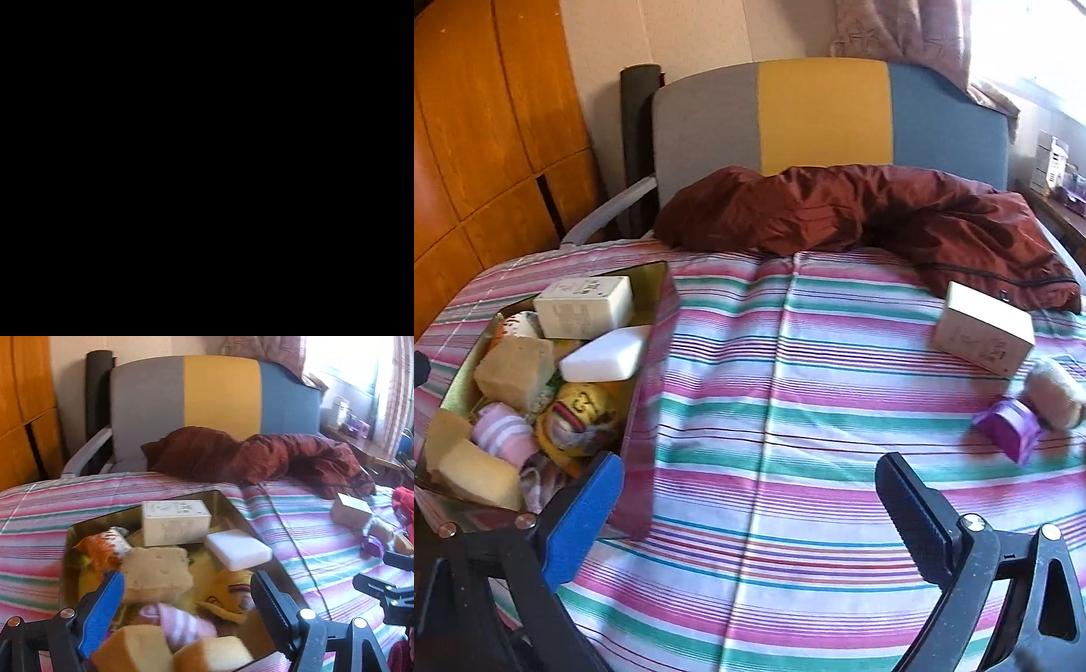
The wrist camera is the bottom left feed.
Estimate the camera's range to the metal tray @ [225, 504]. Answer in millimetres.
353 mm
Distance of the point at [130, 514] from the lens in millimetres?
326 mm
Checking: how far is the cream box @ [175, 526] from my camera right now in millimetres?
287 mm
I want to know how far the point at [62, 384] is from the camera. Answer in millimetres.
919 mm
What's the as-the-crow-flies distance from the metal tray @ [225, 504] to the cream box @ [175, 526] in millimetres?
107 mm
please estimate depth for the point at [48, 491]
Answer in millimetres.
446 mm
